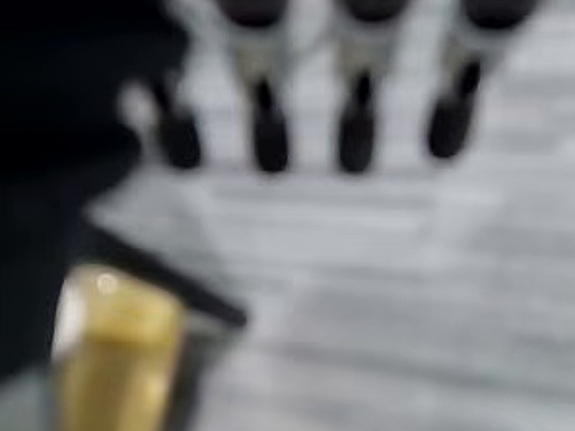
the surface at <325, 222> depth: 72.8 cm
camera range to the surface at <119, 107>: 8.1 cm
closest to lens, the surface at <463, 142> or the surface at <82, 274>: the surface at <463, 142>
